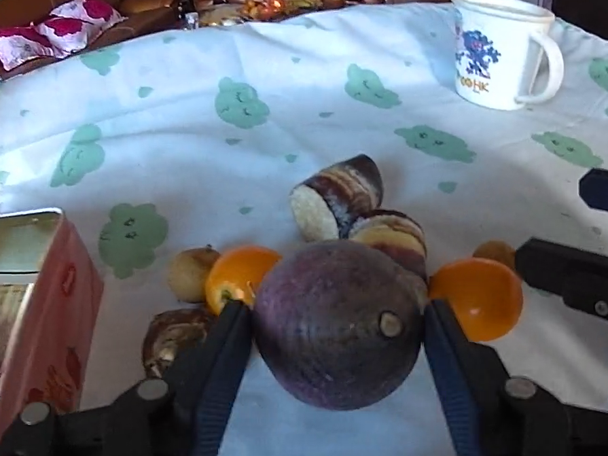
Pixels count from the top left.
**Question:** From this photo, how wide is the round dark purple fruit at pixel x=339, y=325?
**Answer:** Maybe 45 millimetres.

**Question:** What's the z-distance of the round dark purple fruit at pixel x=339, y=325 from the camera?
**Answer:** It's about 99 millimetres away.

